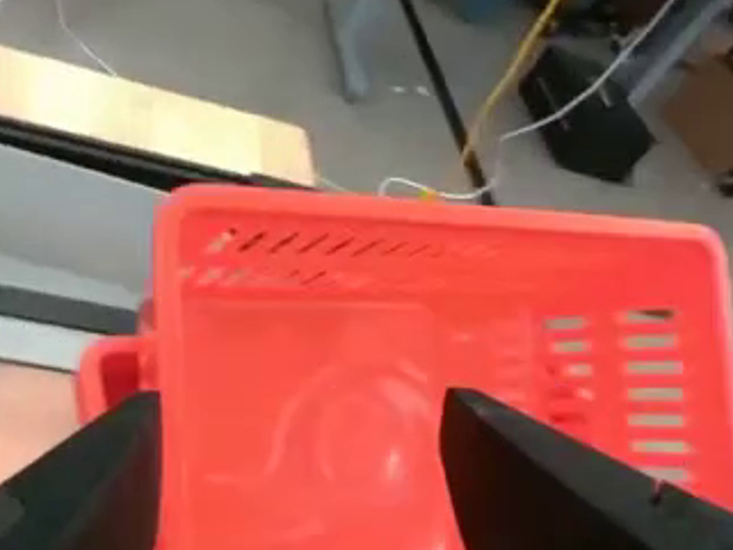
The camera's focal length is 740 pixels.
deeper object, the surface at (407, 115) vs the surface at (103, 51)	The surface at (407, 115).
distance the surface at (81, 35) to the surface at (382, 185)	0.95 meters.
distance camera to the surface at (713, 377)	0.20 meters.
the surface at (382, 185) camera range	2.15 meters.
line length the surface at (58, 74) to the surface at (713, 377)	0.52 meters.
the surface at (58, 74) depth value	0.56 meters.
